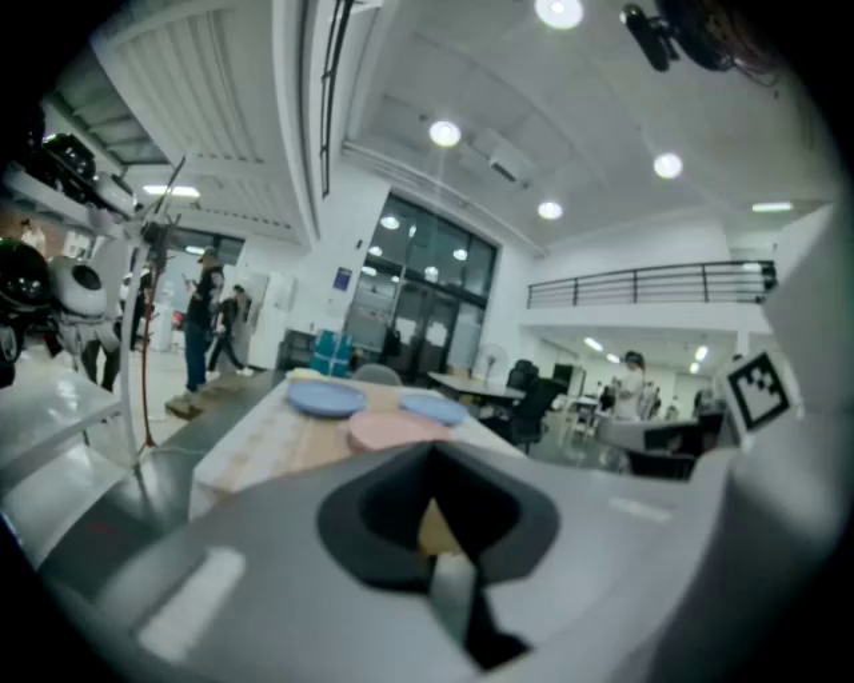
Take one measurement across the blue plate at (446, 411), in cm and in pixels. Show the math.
True size: about 23.7 cm
Edge pixels: (404, 395), (464, 419)
Size in the image = sqrt((464 - 404)^2 + (419 - 395)^2) = 65 px
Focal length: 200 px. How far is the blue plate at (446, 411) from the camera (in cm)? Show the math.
Distance = focal length * true size / size in the image = 200 * 23.7 / 65 = 72.9 cm
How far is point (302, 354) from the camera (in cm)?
334.9
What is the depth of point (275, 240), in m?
3.015
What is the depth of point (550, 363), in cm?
643.8
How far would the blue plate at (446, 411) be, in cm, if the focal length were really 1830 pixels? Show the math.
Distance = focal length * true size / size in the image = 1830 * 23.7 / 65 = 667.2 cm
